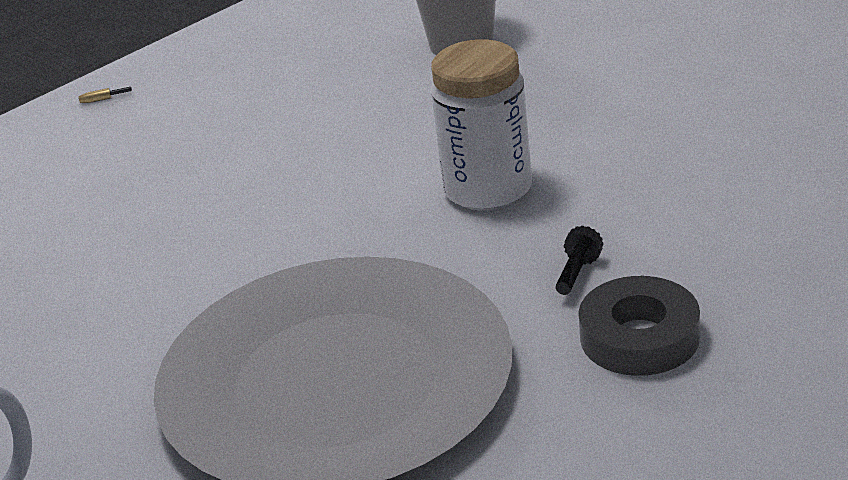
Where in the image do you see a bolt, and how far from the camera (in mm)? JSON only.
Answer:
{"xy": [579, 254], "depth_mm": 877}

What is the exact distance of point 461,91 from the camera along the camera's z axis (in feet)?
2.961

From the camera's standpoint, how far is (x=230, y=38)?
122.7 centimetres

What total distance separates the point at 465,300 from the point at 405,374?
67mm

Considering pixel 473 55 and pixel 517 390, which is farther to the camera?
pixel 473 55

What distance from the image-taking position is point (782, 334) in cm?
81.5

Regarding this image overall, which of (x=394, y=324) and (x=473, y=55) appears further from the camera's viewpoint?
(x=473, y=55)

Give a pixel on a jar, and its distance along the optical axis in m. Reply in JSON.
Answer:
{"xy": [481, 124], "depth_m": 0.912}

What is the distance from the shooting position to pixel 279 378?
829mm

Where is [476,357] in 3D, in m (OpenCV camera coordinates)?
(0.031, 0.069, 0.812)

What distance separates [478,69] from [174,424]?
0.992 feet

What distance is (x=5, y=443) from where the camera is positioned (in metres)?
0.815

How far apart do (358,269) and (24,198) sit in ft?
0.987

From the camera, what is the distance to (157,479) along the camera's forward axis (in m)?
0.775

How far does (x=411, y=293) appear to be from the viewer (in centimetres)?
87.2

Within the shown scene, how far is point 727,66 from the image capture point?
1.084 metres

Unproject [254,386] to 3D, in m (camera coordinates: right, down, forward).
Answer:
(-0.101, 0.087, 0.826)

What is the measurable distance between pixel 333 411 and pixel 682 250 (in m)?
0.255

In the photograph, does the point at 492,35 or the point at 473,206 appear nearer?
the point at 473,206
